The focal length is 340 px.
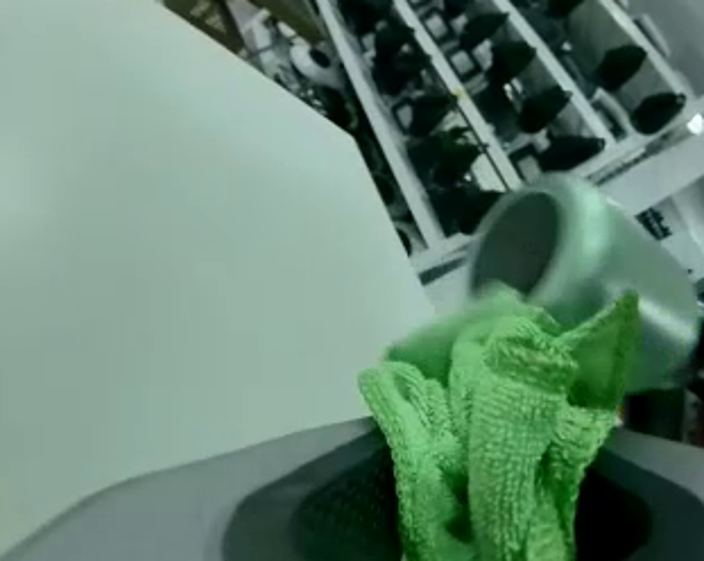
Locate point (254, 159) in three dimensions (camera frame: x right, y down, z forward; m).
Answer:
(-0.082, -0.095, 0.275)

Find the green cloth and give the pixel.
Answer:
(499, 442)

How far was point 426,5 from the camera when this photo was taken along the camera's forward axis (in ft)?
5.022

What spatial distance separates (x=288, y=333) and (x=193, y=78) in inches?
8.07

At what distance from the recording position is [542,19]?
1169 millimetres

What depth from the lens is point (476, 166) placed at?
132.4cm

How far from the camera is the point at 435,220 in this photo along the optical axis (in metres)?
1.496

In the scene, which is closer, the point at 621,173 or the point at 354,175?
the point at 354,175

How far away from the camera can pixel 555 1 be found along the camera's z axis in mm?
1052

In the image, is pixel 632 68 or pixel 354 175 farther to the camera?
pixel 632 68

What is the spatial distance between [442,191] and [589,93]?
35.01 inches

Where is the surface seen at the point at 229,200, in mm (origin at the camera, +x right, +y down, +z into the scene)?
(-83, -52, 232)

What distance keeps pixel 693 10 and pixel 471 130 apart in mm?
1747

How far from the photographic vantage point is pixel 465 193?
1.346m

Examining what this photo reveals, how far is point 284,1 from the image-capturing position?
1005 millimetres

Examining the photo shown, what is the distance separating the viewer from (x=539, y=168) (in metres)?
1.193

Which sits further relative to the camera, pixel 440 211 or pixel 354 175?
pixel 440 211

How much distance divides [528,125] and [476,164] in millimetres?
276
